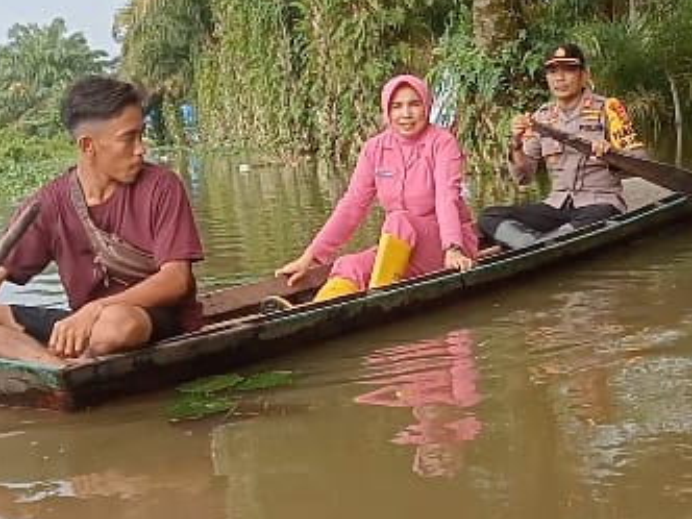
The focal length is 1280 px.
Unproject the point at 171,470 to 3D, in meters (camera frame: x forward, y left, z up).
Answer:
(4.32, 0.58, -0.71)

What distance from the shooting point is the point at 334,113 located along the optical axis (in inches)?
746

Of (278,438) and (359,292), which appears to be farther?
(359,292)

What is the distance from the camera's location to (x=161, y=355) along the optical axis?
5.09m

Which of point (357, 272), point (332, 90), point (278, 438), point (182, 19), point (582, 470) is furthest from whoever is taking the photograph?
point (182, 19)

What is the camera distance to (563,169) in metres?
8.36

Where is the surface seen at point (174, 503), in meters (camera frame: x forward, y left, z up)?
(3.97, 0.53, -0.75)

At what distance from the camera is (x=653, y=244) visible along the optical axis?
323 inches

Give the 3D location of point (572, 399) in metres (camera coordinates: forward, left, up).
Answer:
(4.69, -0.84, -0.52)

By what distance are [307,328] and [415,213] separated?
52.1 inches

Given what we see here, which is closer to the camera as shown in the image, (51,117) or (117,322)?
(117,322)

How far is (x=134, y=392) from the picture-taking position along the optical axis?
5.12 m

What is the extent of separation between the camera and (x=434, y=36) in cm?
1927

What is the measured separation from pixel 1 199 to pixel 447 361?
14.1 metres

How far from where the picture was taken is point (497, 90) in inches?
514

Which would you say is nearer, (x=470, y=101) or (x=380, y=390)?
(x=380, y=390)

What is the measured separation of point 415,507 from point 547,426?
0.87 metres

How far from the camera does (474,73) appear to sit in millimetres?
13154

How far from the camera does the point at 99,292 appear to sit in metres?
5.27

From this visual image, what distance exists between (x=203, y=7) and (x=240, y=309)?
27807mm

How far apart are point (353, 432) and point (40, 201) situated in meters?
1.61

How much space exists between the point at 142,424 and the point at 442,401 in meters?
1.14

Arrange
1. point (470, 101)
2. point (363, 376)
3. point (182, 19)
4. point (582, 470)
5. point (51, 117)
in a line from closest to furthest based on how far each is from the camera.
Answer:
point (582, 470)
point (363, 376)
point (470, 101)
point (182, 19)
point (51, 117)
